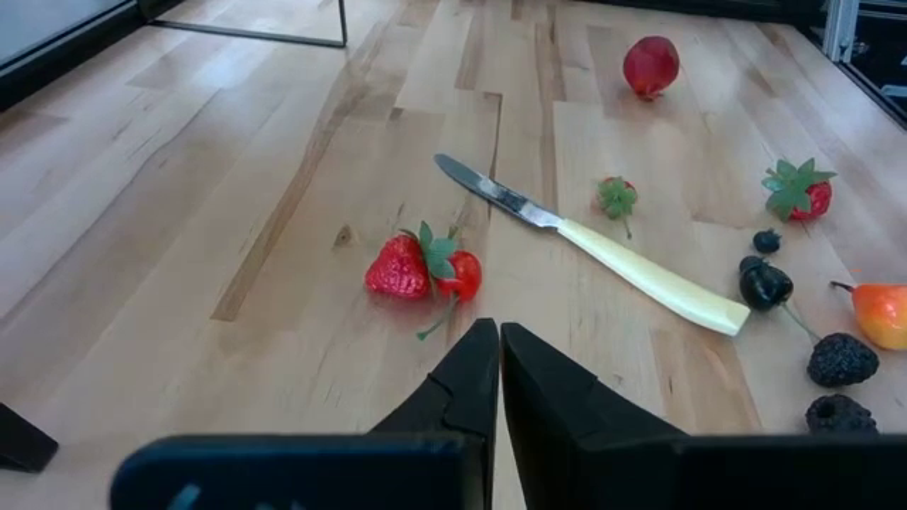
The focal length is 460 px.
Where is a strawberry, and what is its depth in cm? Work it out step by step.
Location: (798, 184)
Edge pixels: (798, 168), (801, 220)
Apparent span = √((801 - 798)² + (220 - 168)²) = 52 px
Physical span ≈ 3.4 cm
Distance from the camera = focal length · physical span / apparent span = 460 · 3.4 / 52 = 30.1 cm
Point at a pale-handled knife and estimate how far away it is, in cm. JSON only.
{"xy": [719, 313], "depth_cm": 23.0}
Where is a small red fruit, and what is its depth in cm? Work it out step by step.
Location: (654, 58)
Edge pixels: (633, 47), (670, 84)
Apparent span = √((670 - 633)² + (84 - 47)²) = 52 px
Physical span ≈ 4.7 cm
Distance from the camera = focal length · physical span / apparent span = 460 · 4.7 / 52 = 41.6 cm
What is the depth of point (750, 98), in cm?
43.0
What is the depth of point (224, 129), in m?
0.334
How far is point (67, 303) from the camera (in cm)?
22.2
